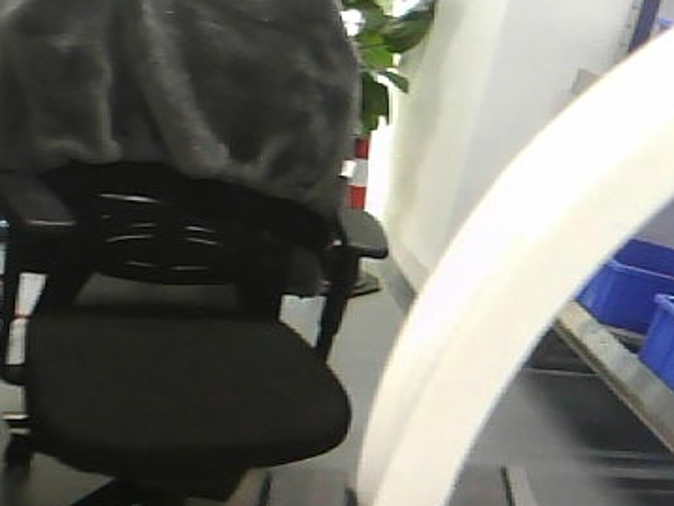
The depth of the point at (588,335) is 85.8 in.
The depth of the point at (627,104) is 3.1 in.
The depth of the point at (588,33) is 95.2 in.
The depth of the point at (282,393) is 57.5 in.
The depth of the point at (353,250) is 61.2 in.
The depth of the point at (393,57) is 115.2 in.
